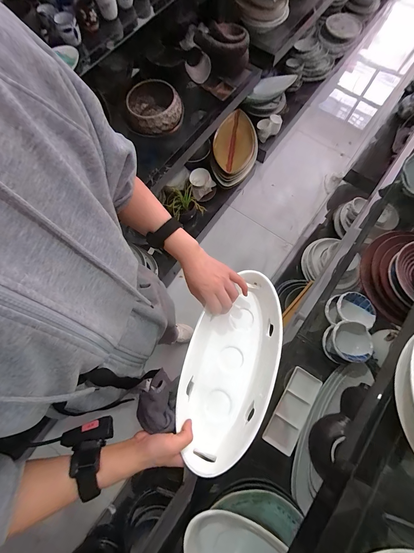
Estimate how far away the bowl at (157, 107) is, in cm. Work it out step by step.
Edges: (125, 107), (183, 107)
True span ≈ 20.7 cm
Apparent span = 183 - 125 = 58 px
Focal length ≈ 240 px
Distance = focal length · true span / apparent span = 240 · 20.7 / 58 = 85.7 cm
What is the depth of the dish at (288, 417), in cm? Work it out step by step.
Edges: (310, 373), (275, 447)
True span ≈ 22.3 cm
Apparent span = √((310 - 275)² + (447 - 373)²) = 82 px
Distance = focal length · true span / apparent span = 240 · 22.3 / 82 = 65.3 cm
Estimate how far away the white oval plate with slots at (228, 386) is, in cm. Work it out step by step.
Edges: (255, 270), (203, 478)
True span ≈ 37.5 cm
Apparent span = √((255 - 203)² + (478 - 270)²) = 214 px
Distance = focal length · true span / apparent span = 240 · 37.5 / 214 = 42.1 cm
